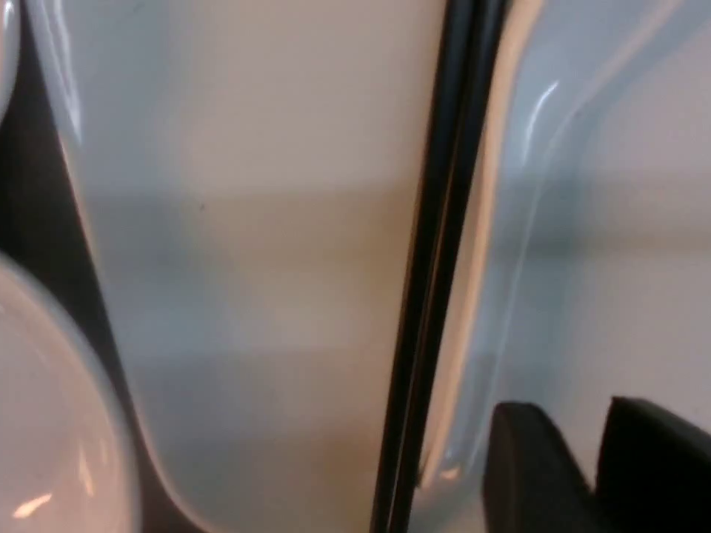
> What's the distance to the chopsticks seen at (437, 258) from the camera position? Answer in a sentence.
The chopsticks seen at (437, 258) are at a depth of 182 mm.
> Find the distance between the spot at (666, 359) and the camera. Answer in a sentence.
The camera's distance to the spot at (666, 359) comes out to 186 mm.
> How far is the spot at (552, 251) from me, looking through this camera? Tell me briefly.
The camera depth at the spot at (552, 251) is 181 mm.
> camera to the spot at (335, 189) distance pls
Answer in a sentence.
Looking through the camera, the spot at (335, 189) is about 181 mm away.
> distance camera the spot at (488, 122)
Answer in a sentence.
In camera coordinates, the spot at (488, 122) has a depth of 170 mm.
> What's the camera's distance to the spot at (479, 249)? Answer in a sentence.
The distance between the lens and the spot at (479, 249) is 181 mm.
> Find the depth of the spot at (538, 332). Answer in a sentence.
From the viewpoint of this photo, the spot at (538, 332) is 188 mm away.
